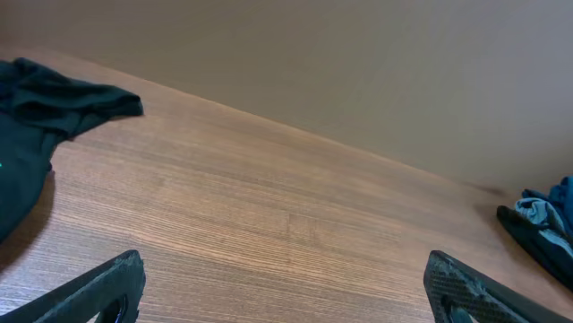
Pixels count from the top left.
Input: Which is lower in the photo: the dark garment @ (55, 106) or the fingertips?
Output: The fingertips
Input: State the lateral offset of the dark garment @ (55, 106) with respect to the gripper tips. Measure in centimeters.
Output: Left 28.8 centimeters
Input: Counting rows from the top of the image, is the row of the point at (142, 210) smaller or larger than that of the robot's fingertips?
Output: Smaller
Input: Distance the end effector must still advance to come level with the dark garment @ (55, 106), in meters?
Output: Roughly 0.280 meters
